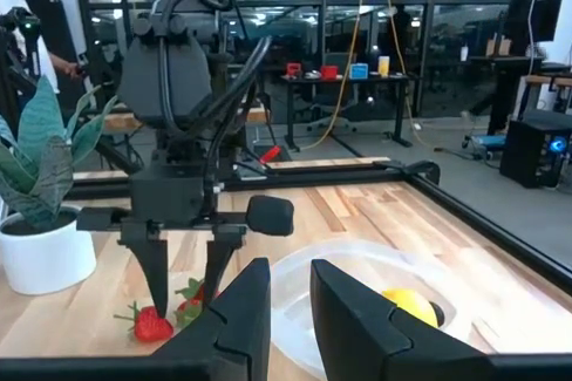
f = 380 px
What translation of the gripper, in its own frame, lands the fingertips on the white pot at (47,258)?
Go 9.9 inches left, 5.6 inches down and 11.0 inches forward.
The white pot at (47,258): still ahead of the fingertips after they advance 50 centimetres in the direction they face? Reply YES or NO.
NO.
